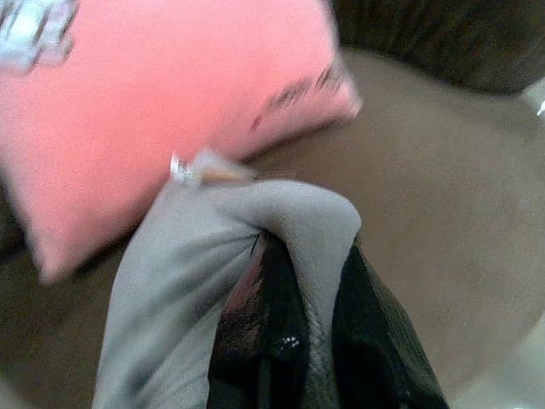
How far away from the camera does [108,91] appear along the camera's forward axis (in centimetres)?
27.8

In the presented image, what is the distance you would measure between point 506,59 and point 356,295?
0.544m

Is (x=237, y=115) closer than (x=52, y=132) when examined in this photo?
No

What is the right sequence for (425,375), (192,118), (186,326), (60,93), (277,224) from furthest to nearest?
(192,118)
(60,93)
(186,326)
(277,224)
(425,375)

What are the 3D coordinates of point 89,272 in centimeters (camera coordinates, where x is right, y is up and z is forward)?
(-18.4, -7.1, 34.5)

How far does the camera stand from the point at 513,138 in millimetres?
475

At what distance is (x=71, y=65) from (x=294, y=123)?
0.217m

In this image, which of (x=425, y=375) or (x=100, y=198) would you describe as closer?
(x=425, y=375)

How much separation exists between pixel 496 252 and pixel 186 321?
37.6 cm

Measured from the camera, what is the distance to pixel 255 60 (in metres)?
0.333

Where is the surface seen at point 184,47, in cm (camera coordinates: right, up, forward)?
(-7.9, 13.2, 30.1)

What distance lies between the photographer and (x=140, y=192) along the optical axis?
313 millimetres

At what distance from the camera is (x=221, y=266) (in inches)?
4.34

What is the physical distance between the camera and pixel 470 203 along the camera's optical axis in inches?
15.69

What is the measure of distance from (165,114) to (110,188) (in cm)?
7.9

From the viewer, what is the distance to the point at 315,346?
0.062 metres

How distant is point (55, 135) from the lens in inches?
10.55

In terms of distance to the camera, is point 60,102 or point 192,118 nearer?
point 60,102

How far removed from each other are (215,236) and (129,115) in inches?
8.58

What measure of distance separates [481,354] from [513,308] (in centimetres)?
6.2

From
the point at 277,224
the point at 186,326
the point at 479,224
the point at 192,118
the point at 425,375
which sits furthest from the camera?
the point at 479,224

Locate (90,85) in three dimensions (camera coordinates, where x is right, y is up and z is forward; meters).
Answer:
(-0.145, 0.090, 0.272)

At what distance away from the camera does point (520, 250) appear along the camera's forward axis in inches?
15.07
